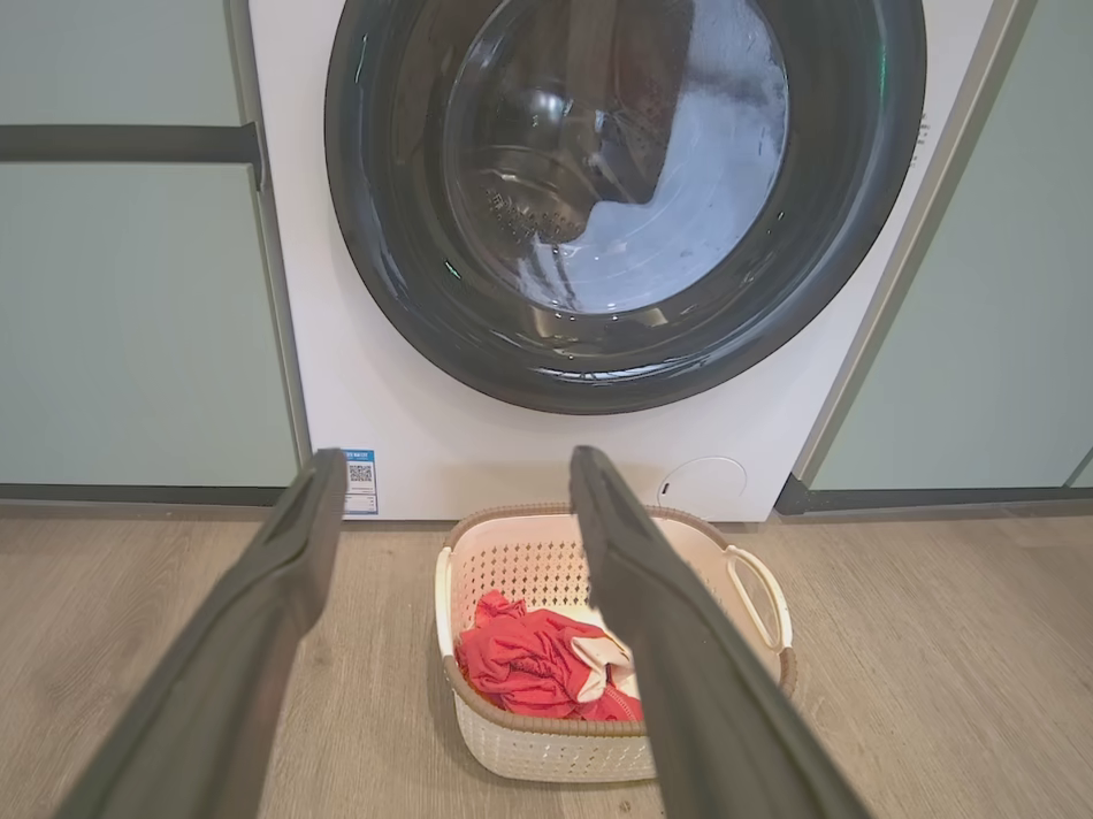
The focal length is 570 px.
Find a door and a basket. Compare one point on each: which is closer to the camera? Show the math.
Door: at (387, 288), depth: about 53.0 cm
Basket: at (536, 748), depth: about 45.4 cm
Comparison: 45.4 < 53.0
Closer to the camera: basket
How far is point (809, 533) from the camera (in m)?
0.807
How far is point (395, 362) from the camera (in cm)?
61.4
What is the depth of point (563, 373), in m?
0.585
